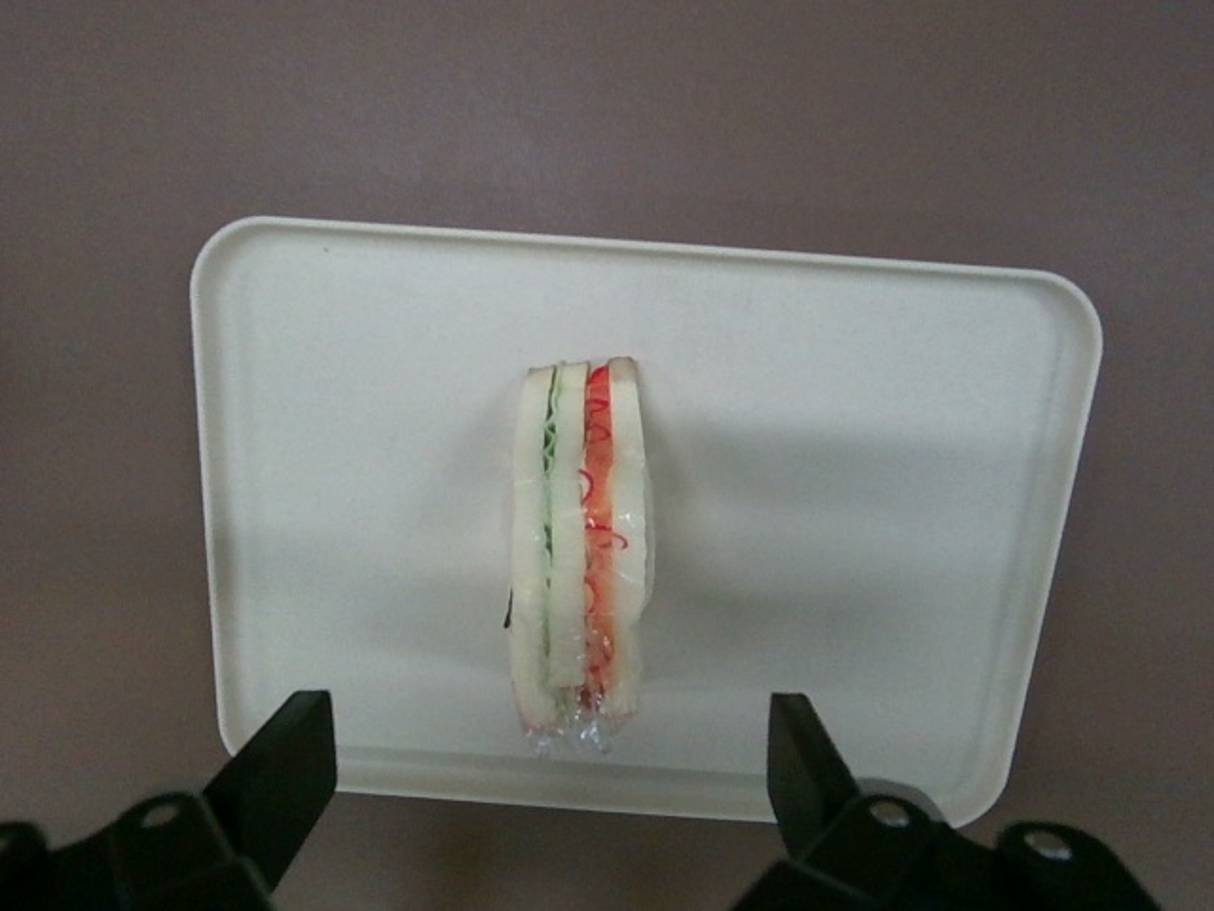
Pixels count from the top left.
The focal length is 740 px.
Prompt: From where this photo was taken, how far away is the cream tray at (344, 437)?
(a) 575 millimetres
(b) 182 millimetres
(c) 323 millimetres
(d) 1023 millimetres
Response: (c)

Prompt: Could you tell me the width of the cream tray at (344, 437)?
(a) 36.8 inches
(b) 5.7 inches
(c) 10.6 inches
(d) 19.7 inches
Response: (c)

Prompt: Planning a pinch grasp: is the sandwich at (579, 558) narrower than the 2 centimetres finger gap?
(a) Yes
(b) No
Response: (b)

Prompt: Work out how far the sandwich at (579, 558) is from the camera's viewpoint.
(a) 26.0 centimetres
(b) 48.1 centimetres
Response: (a)

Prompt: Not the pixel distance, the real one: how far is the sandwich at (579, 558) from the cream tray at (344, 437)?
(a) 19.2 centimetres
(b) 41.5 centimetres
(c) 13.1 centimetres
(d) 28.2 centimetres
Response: (c)

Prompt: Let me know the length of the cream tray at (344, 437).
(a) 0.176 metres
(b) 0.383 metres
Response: (b)

